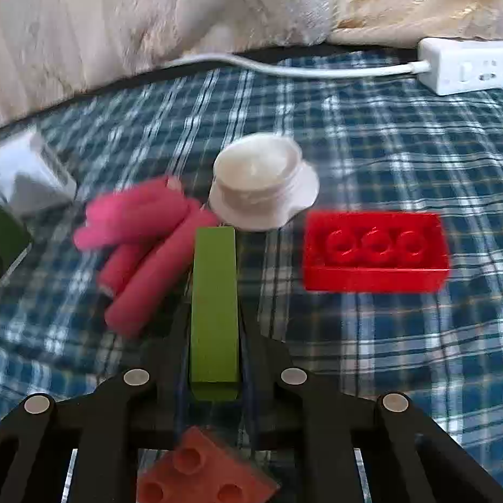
closer: the white jar @ (x=263, y=187) or the orange studded brick @ (x=203, y=491)	the orange studded brick
the green flat block @ (x=214, y=311) physical width	1.5 cm
the green flat block @ (x=214, y=311) or the red brick @ (x=376, y=249) nearer camera	the green flat block
